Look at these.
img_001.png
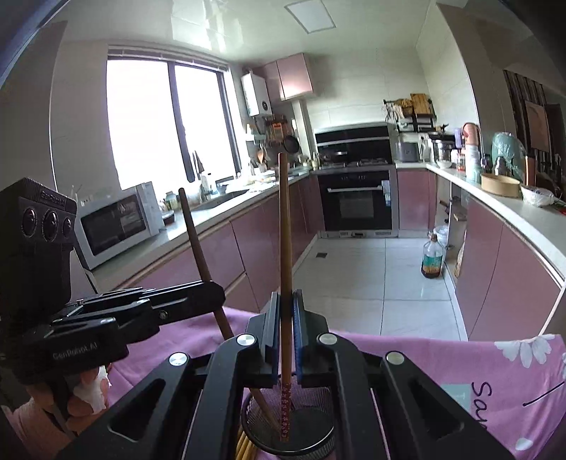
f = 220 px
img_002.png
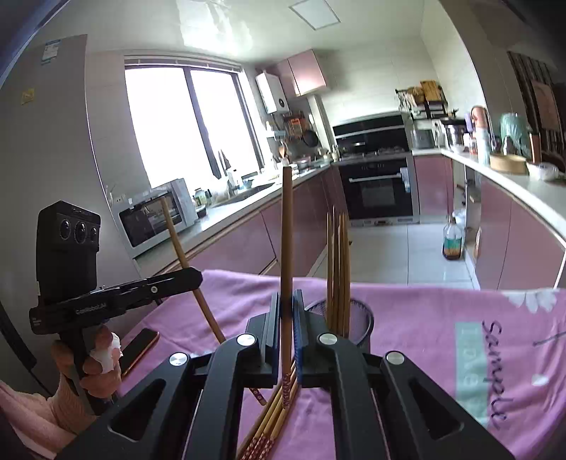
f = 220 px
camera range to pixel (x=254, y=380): 6cm
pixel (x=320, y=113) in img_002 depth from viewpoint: 237cm
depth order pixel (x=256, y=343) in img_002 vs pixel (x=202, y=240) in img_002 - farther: pixel (x=202, y=240) in img_002
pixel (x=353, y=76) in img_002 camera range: 197cm
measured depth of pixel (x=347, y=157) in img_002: 217cm
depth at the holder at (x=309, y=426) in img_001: 18cm
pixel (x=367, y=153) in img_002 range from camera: 206cm
